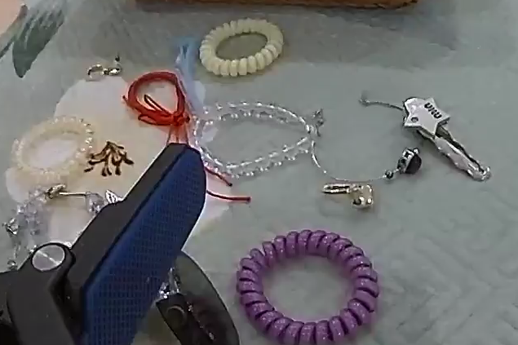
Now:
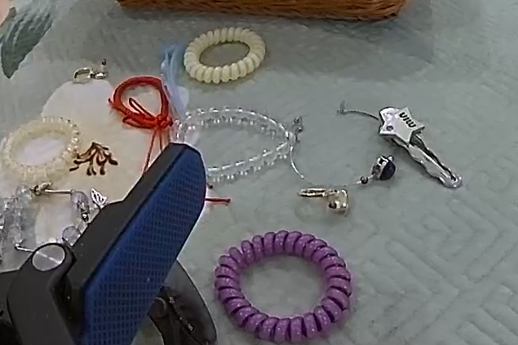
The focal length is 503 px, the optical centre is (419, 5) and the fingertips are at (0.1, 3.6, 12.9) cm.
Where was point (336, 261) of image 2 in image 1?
[362, 260]
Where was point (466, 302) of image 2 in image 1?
[498, 299]
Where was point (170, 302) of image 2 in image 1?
[188, 309]
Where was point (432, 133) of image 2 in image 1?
[459, 123]
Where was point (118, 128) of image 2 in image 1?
[134, 126]
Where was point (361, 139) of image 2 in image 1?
[386, 131]
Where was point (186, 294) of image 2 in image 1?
[205, 299]
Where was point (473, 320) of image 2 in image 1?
[506, 318]
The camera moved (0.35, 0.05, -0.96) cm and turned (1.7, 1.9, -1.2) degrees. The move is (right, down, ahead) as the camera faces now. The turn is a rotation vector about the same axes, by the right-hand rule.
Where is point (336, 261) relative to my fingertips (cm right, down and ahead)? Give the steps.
Match in image 1: (362, 260)
Lens distortion: too large to triangulate
Depth by eye ~ 18.1 cm
Right of the camera ~ -3.3 cm
Down from the camera ~ 10.2 cm
Offset = (right, down, depth) - fingertips = (-3.3, 10.2, 18.1) - (0.1, 3.6, 12.9) = (-3.4, 6.6, 5.2) cm
Between the fingers? no
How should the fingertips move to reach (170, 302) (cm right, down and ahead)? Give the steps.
Match in image 1: (188, 309)
Lens distortion: too large to triangulate
Depth by eye ~ 14.2 cm
Right of the camera ~ -9.0 cm
Down from the camera ~ 10.7 cm
Offset = (right, down, depth) - fingertips = (-9.0, 10.7, 14.2) - (0.1, 3.6, 12.9) = (-9.1, 7.1, 1.3) cm
Between the fingers? no
